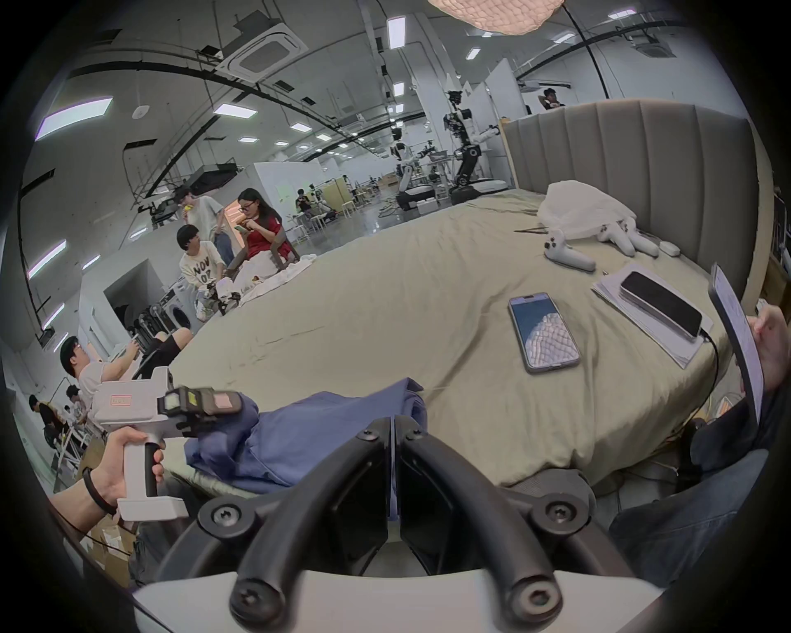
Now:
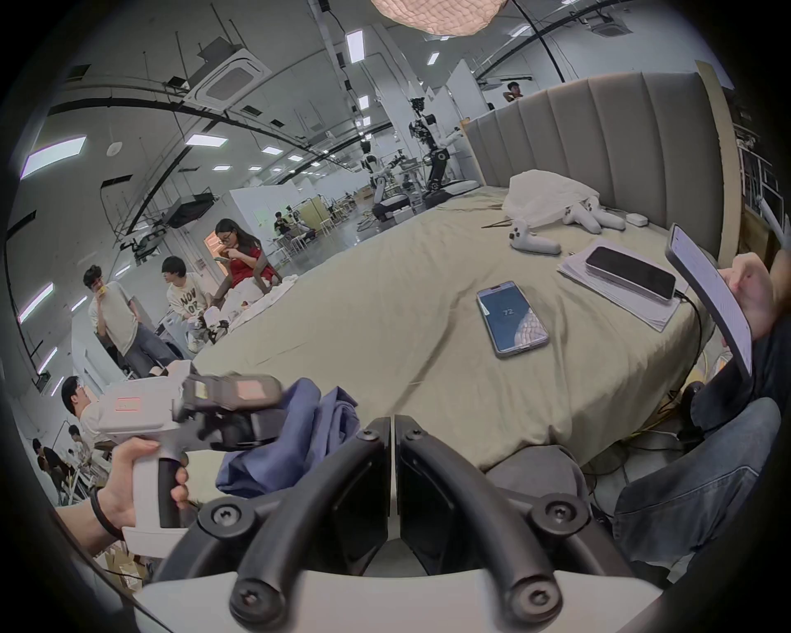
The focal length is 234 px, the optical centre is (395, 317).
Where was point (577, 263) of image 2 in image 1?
[612, 285]
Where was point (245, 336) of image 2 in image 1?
[254, 313]
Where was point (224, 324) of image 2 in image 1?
[235, 296]
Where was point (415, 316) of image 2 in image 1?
[442, 315]
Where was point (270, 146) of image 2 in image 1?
[300, 123]
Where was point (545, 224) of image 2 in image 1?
[580, 238]
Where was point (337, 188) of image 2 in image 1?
[362, 172]
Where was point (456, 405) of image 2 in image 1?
[482, 417]
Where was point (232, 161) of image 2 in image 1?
[260, 134]
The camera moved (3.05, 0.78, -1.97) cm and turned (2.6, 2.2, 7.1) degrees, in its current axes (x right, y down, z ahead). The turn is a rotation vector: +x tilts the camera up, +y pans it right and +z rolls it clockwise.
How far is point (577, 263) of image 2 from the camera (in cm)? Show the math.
Match in image 1: (612, 285)
Lens distortion: too large to triangulate
Estimated depth ≈ 31.9 cm
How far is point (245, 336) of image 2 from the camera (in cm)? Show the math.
Match in image 1: (254, 313)
Lens distortion: too large to triangulate
Estimated depth ≈ 84.1 cm
